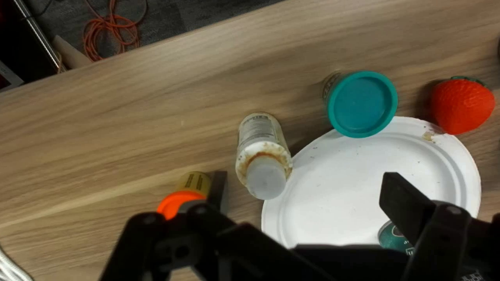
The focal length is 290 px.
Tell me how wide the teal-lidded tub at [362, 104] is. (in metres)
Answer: It's about 0.051 metres across.
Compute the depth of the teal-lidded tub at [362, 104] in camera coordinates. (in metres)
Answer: Approximately 0.212 metres.
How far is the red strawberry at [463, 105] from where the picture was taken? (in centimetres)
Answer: That's 22.5 centimetres.
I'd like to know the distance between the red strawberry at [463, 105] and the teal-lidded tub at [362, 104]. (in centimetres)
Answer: 8.5 centimetres
